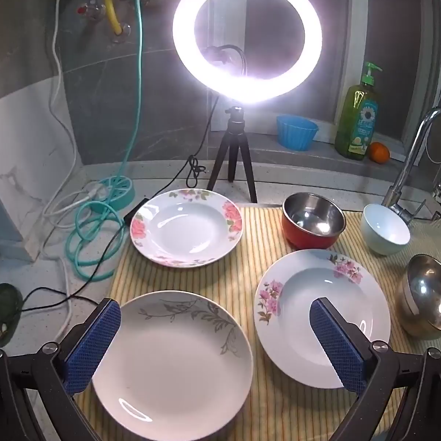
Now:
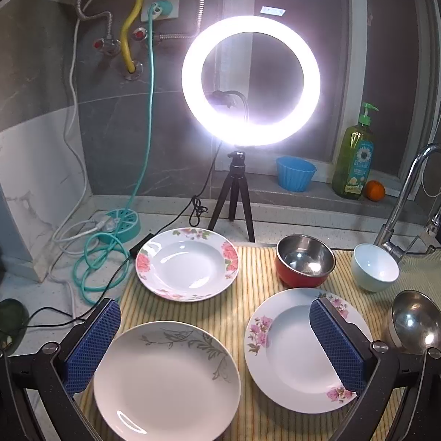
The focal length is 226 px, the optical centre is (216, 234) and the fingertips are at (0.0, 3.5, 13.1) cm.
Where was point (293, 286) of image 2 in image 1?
[302, 247]
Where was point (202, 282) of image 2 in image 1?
[203, 246]
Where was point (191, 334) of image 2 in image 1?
[194, 304]
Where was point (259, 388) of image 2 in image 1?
[272, 361]
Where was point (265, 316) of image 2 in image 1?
[275, 281]
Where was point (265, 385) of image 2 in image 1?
[278, 358]
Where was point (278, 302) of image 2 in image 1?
[288, 265]
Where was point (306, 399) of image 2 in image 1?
[322, 372]
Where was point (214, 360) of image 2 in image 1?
[222, 333]
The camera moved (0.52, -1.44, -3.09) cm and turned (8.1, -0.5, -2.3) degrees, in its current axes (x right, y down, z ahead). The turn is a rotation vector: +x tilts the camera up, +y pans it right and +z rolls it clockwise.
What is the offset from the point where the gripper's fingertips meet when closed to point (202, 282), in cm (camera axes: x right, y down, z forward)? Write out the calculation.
In image 1: (203, 246)
Lens distortion: small
With the camera's turn undone = (203, 246) rotated by (-8.1, 0.5, 2.3) degrees = (204, 278)
Disparity in y = 278 - 282 = -4 px, too small to triangulate
Depth by eye ≈ 37.0 cm
Right of the camera ≈ -2.4 cm
Down from the camera ≈ 8.1 cm
From the fingertips = (right, down, depth) - fingertips = (-2.4, 8.1, 37.0) - (0.0, 3.5, 13.1) = (-2.4, 4.6, 23.9) cm
Between the fingers? no
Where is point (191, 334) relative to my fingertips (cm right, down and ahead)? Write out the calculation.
In image 1: (194, 304)
Lens distortion: small
With the camera's turn undone = (194, 304) rotated by (-8.1, 0.5, 2.3) degrees = (191, 340)
Disparity in y = 340 - 334 = 6 px, too small to triangulate
Depth by eye ≈ 27.4 cm
Right of the camera ≈ -3.4 cm
Down from the camera ≈ 13.1 cm
From the fingertips = (right, down, depth) - fingertips = (-3.4, 13.1, 27.4) - (0.0, 3.5, 13.1) = (-3.4, 9.6, 14.3) cm
Between the fingers? no
